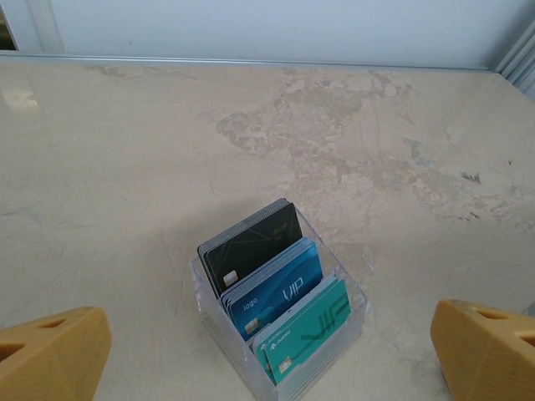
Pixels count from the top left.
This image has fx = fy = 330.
- Suppose the fingertips of the gripper sit at the origin. Along the camera axes, x right, y down, z forward, where is the teal credit card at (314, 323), in meters?
= (0.037, 0.060, 0.150)
